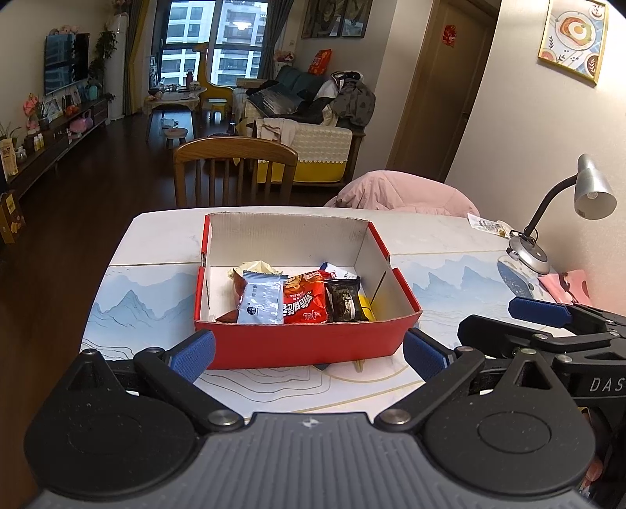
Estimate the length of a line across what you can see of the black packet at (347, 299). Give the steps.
True size: about 4.9 cm
Endpoints: (326, 302), (360, 298)
Size in the image = sqrt((360 - 326)^2 + (302 - 298)^2) = 34 px
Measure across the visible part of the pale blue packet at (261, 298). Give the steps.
True size: about 5.3 cm
Endpoints: (241, 297), (283, 301)
Size in the image = sqrt((283 - 241)^2 + (301 - 297)^2) = 42 px
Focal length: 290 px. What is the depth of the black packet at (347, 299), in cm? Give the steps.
Distance = focal length * true size / size in the image = 290 * 4.9 / 34 = 41.8 cm
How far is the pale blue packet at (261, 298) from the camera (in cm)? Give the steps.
Distance = focal length * true size / size in the image = 290 * 5.3 / 42 = 36.6 cm
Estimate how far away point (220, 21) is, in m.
3.31
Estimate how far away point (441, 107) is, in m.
2.12
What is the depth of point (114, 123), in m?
3.27
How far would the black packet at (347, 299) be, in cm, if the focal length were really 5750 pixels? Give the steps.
Distance = focal length * true size / size in the image = 5750 * 4.9 / 34 = 828.7 cm
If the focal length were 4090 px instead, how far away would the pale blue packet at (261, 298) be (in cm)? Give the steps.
Distance = focal length * true size / size in the image = 4090 * 5.3 / 42 = 516.1 cm
